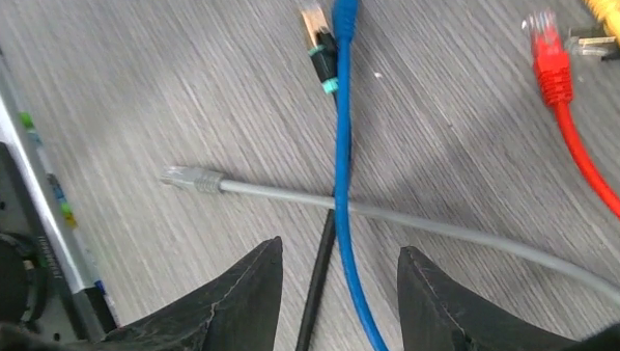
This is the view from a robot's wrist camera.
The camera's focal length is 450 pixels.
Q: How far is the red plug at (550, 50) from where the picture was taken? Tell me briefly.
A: The depth is 19.3cm.
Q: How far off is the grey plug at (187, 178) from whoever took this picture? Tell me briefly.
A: Looks like 26.1cm.
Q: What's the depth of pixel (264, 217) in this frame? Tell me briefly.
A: I'd say 25.2cm.
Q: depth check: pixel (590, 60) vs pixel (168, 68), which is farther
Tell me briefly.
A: Probably pixel (168, 68).
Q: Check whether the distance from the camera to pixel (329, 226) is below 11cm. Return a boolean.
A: False
